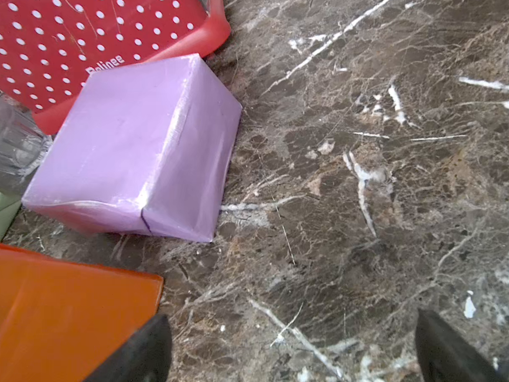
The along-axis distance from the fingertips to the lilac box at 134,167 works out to 11.6 cm.
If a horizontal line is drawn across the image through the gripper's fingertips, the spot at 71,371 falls below it.
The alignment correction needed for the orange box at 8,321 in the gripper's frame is 14.4 cm left and 4.1 cm down.
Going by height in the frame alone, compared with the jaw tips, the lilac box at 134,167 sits higher.
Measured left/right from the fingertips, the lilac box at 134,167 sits 11.5 cm left.
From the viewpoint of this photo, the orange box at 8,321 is 14.2 cm away.
